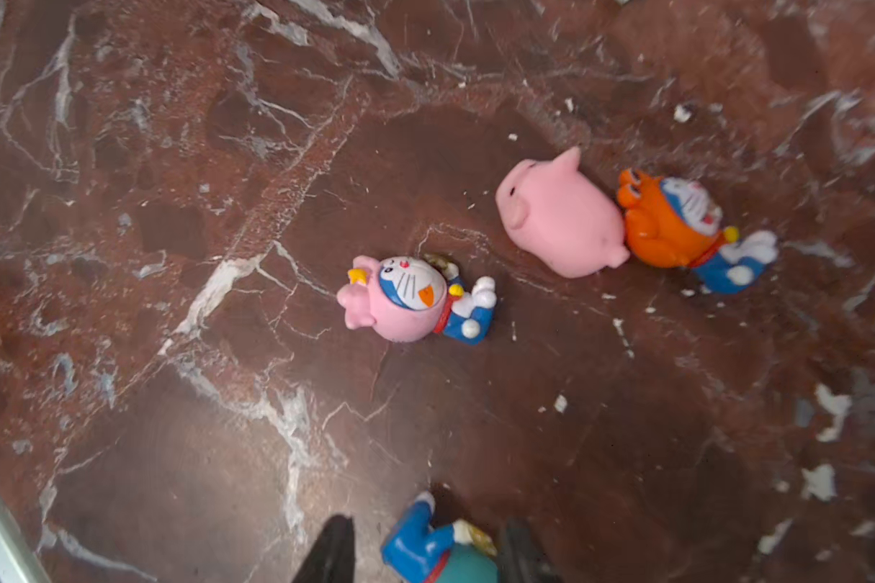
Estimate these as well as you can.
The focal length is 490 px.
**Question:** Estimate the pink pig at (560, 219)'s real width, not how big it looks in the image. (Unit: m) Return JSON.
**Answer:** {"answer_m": 0.033}

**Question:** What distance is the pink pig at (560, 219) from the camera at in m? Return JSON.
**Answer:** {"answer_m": 0.163}

